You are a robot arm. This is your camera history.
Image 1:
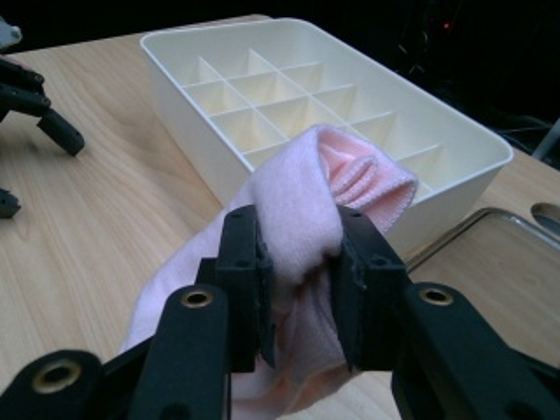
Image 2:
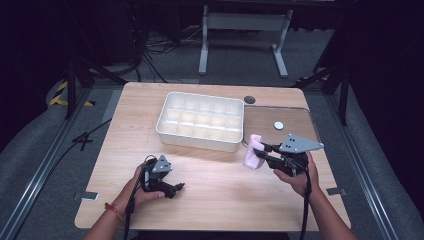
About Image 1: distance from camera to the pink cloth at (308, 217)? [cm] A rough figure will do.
9 cm

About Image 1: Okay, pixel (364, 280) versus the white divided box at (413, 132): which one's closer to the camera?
Pixel (364, 280)

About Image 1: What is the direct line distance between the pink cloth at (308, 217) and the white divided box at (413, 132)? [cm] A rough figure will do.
30 cm

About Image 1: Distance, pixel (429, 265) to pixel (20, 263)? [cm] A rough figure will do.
30 cm

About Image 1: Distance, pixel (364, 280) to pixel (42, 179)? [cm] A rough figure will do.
32 cm

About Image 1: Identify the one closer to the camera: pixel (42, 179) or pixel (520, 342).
Pixel (520, 342)

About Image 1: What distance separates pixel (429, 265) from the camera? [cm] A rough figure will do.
30 cm

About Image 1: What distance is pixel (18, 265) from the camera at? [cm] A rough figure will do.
25 cm

